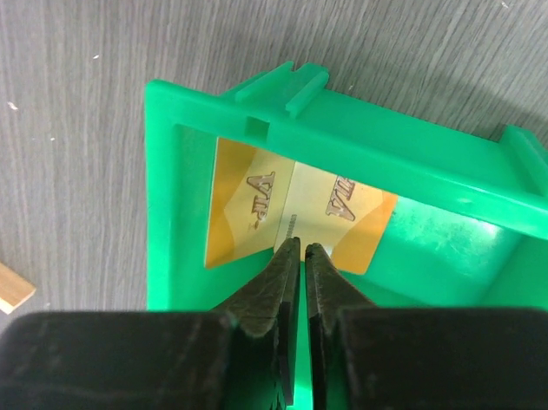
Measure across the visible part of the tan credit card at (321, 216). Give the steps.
True size ≈ 5.4 cm
Opposite edges: (285, 204), (380, 236)
Size in pixels = sqrt((380 - 285)^2 + (236 - 204)^2) = 100 px
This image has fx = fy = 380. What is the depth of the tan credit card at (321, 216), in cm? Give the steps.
Distance from the camera = focal length * true size / size in pixels = 380 * 5.4 / 100 = 20.5 cm
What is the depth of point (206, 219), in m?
0.157
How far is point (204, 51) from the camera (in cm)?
17.9
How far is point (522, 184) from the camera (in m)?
0.113
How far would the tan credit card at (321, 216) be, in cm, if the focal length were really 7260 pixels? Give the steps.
Distance from the camera = focal length * true size / size in pixels = 7260 * 5.4 / 100 = 392.0 cm
